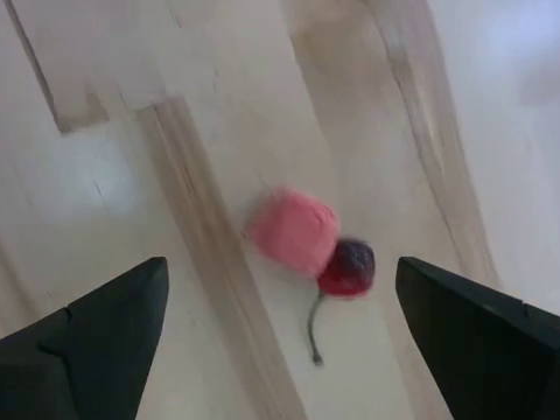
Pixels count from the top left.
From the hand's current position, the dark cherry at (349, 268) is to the right.
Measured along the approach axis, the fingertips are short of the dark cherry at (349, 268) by 20 mm.
